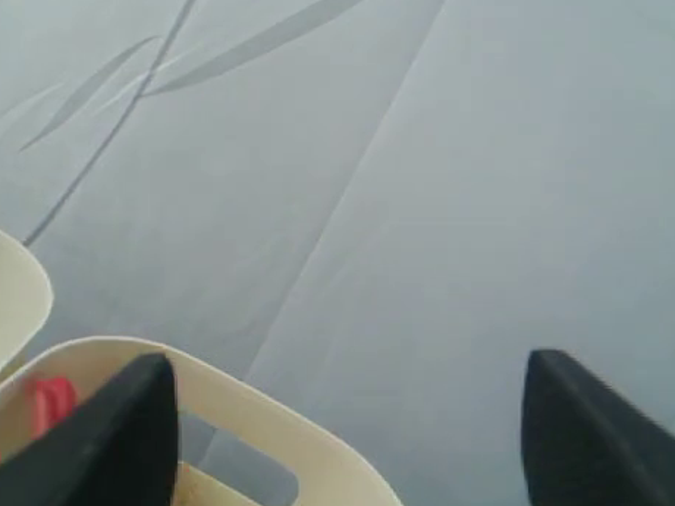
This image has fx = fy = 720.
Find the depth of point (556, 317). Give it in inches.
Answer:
About 17.4 in
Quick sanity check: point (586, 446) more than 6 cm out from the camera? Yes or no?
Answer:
Yes
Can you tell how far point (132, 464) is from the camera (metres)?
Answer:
About 0.098 m
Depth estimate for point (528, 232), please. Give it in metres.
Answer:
About 0.428 m
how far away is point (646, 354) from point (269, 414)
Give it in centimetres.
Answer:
About 23.4 cm
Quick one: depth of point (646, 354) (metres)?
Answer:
About 0.435 m
